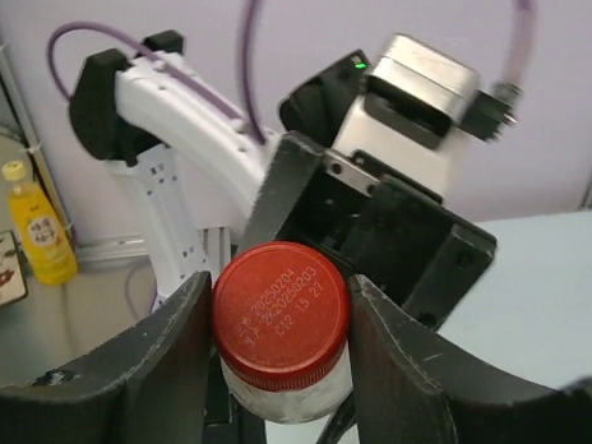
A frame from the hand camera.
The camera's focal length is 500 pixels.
> Does the spot at pixel (52,365) appear closer to the camera than the spot at pixel (377,315) in this picture? Answer yes or no.
No.
> Does the spot at pixel (106,123) appear closer to the camera than the spot at pixel (59,296) in this picture? Answer yes or no.
Yes.
> Does the spot at pixel (453,123) appear closer to the camera than the spot at pixel (564,188) in this picture? Answer yes or no.
Yes.
> Can you measure the spot at pixel (564,188) to the spot at pixel (59,296) (mm)?
976 mm.
> Find the depth of the spot at pixel (209,28). (Unit: mm)
733 mm.
